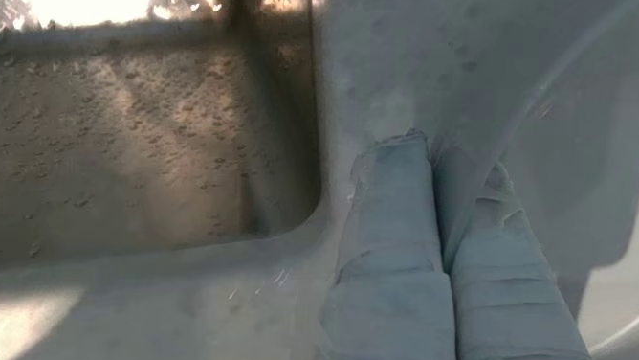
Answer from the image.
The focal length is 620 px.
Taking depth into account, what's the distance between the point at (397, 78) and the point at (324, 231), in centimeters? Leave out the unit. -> 4.5
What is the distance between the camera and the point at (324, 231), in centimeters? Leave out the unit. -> 16.4
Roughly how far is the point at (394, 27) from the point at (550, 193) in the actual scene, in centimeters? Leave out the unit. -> 6.2
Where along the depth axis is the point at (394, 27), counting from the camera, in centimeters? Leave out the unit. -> 15.3
